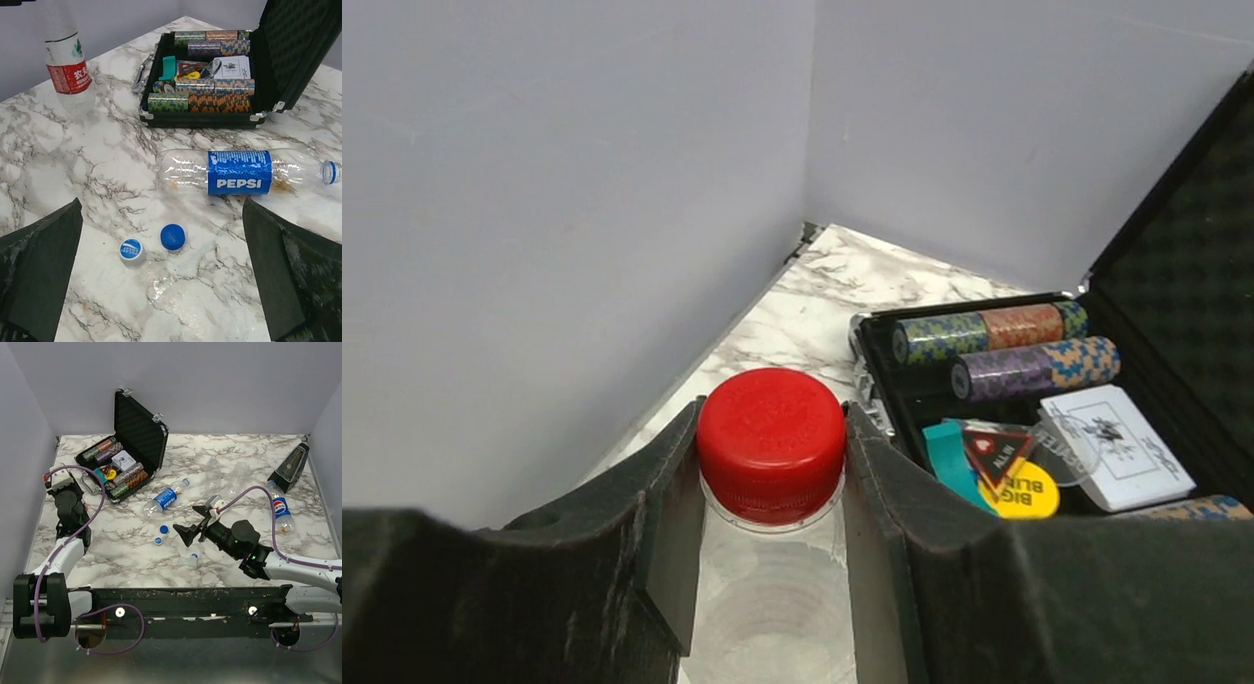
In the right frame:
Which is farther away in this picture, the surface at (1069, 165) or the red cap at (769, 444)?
surface at (1069, 165)

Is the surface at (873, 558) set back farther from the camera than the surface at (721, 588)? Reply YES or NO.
NO.

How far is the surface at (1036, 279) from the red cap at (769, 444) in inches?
19.5

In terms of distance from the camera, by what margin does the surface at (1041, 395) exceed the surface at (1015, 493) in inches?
2.3

